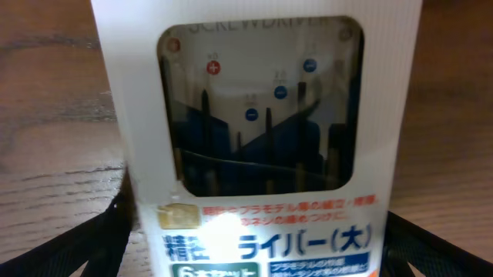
Q: need the TCP aimed at the small blue-and-white screwdriver-set box at (259, 83), camera frame up or down?
A: Up
Q: How far does the small blue-and-white screwdriver-set box at (259, 83) sit to either side of the jaws (cm)?
A: 0.5 cm right
